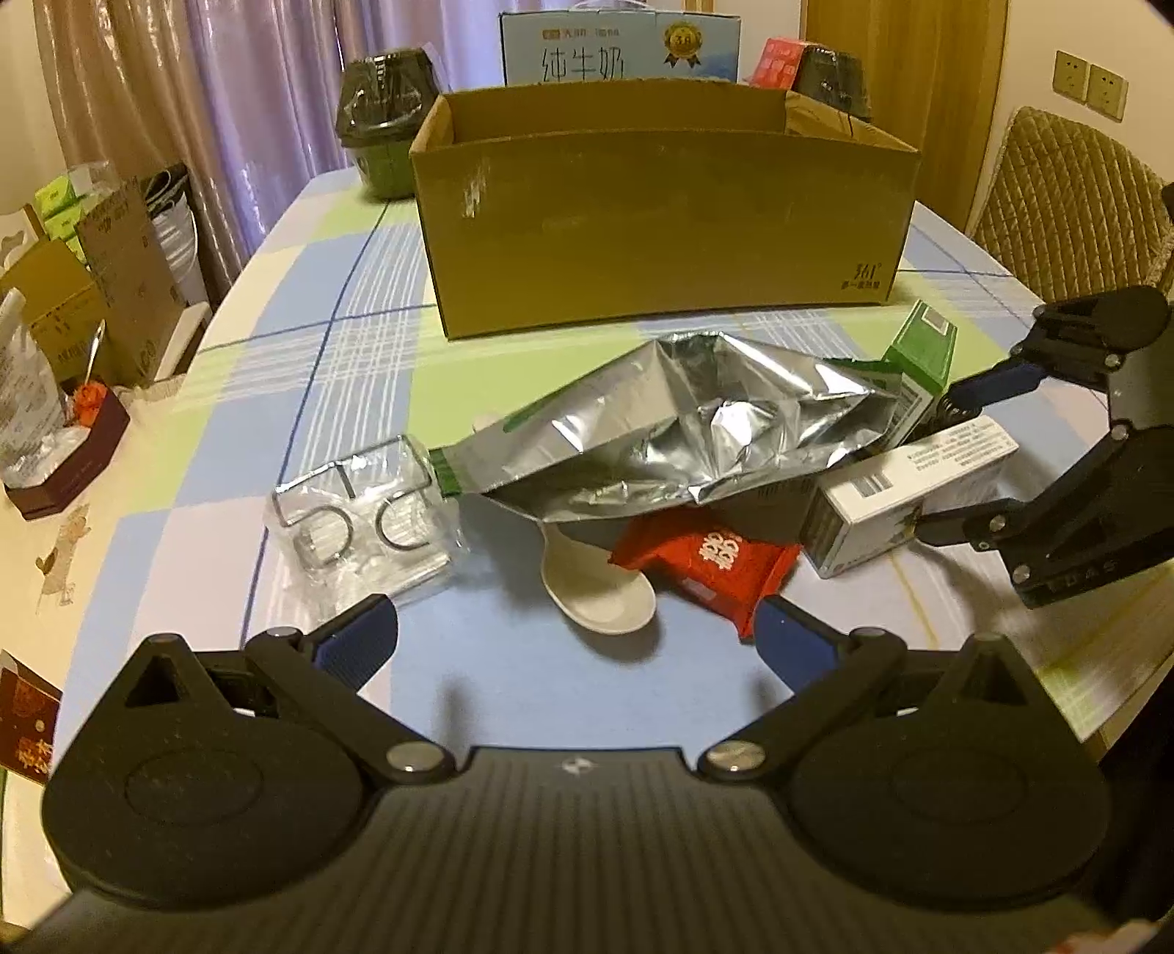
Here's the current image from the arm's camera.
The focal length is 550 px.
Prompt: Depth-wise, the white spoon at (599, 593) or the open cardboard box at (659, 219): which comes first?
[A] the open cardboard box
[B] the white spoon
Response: B

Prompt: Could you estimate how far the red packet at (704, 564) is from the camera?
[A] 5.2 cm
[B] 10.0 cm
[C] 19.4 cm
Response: C

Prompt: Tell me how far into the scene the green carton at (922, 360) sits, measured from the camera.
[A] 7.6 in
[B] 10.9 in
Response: A

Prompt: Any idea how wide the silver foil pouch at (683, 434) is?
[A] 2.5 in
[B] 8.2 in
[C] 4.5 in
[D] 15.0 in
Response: A

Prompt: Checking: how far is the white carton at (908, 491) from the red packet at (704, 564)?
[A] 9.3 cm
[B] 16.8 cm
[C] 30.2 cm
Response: A

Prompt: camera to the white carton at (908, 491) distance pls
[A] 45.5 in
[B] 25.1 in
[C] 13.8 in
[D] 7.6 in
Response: D

